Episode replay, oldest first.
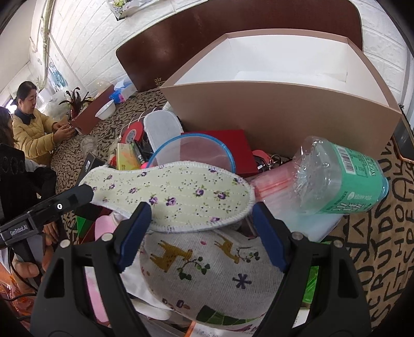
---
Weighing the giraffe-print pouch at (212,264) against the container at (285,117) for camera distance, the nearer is the giraffe-print pouch.
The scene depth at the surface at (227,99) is 154 mm.
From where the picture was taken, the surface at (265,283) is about 69 mm away.
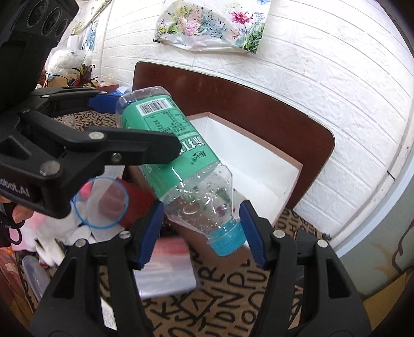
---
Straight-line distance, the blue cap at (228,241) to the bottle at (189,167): 63 mm.
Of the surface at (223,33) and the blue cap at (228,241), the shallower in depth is the blue cap at (228,241).
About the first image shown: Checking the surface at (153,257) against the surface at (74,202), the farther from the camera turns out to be the surface at (74,202).
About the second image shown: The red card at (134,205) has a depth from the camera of 231 mm.
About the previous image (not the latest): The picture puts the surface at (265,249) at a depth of 77 mm.
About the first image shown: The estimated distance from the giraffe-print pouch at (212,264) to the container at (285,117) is 140 mm.
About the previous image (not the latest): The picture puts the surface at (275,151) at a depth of 189 mm.
